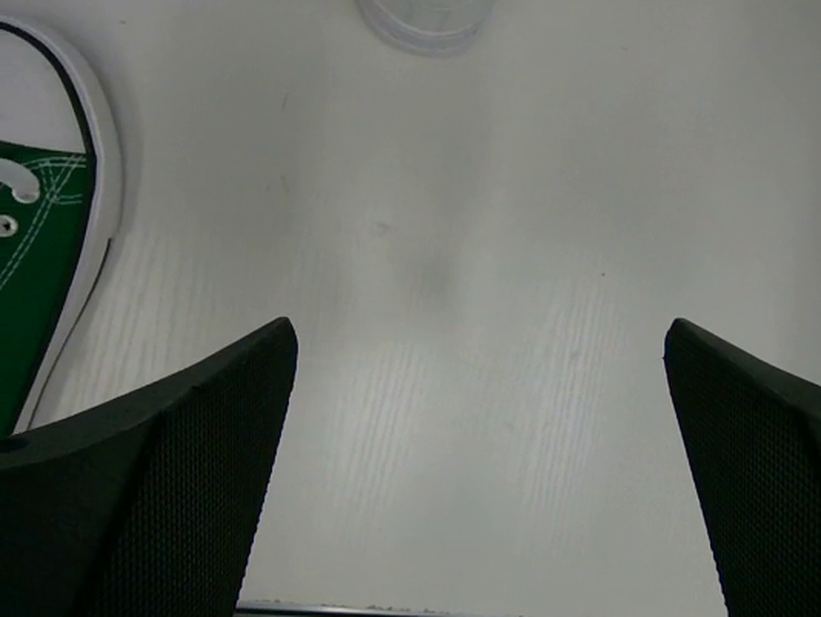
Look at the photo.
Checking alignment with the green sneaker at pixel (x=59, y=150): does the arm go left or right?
From what I can see, left.
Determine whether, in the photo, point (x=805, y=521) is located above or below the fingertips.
Point (x=805, y=521) appears below the fingertips in the photo.
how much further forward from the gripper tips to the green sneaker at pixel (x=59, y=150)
13.0 cm in the pointing direction.
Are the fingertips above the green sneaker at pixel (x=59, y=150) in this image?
No.
